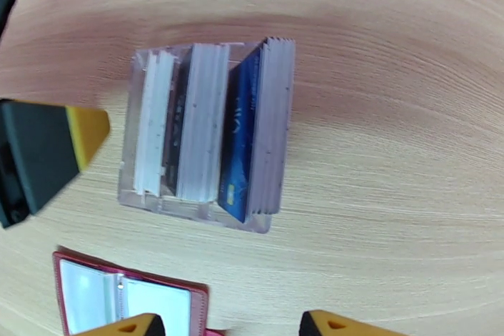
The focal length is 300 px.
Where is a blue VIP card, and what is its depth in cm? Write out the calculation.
Position in the image: (243, 92)
Edge pixels: (231, 214), (246, 57)
Apparent size = √((246 − 231)² + (214 − 57)²) = 158 px
True size ≈ 8.3 cm
Distance from the camera = focal length × true size ÷ apparent size = 300 × 8.3 ÷ 158 = 15.8 cm
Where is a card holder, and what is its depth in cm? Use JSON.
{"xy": [82, 274], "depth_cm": 23.9}
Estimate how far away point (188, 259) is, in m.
0.23
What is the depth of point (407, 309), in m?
0.20
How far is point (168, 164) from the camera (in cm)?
17.0
